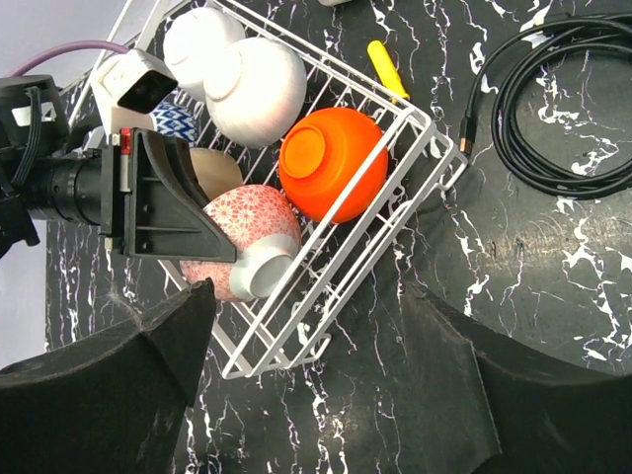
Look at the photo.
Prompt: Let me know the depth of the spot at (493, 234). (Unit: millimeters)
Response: roughly 374 mm

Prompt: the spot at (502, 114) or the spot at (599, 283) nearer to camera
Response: the spot at (599, 283)

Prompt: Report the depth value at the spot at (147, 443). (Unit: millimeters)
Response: roughly 94 mm

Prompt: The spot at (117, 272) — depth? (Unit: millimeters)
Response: roughly 682 mm

